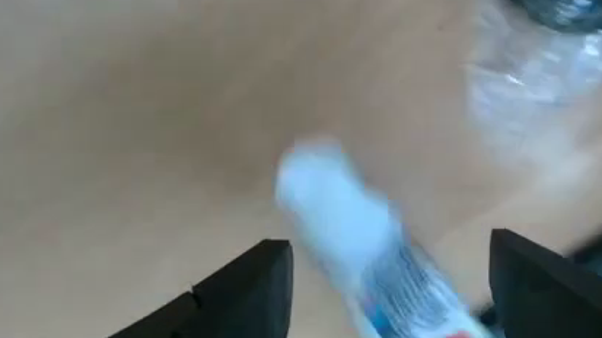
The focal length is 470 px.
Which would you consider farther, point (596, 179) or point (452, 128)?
point (596, 179)

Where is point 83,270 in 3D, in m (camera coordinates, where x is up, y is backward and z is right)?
(-0.025, -0.122, -0.053)

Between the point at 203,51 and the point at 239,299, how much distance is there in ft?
0.176

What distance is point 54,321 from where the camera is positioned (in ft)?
0.419

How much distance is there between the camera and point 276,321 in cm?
9.0

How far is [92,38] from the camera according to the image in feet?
0.311

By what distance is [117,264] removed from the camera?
123 millimetres

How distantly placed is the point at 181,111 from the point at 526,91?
92mm

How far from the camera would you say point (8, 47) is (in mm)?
92

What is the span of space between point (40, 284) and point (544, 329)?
4.48 inches

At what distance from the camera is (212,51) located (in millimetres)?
101

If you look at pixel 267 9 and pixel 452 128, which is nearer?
pixel 267 9

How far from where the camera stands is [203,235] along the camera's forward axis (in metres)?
0.126

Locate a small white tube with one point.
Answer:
(363, 260)

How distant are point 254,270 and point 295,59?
0.048 m

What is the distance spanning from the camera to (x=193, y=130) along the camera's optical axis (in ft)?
0.360

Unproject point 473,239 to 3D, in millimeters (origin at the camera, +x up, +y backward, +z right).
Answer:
(-24, -153, 58)

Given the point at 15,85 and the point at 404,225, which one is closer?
the point at 15,85
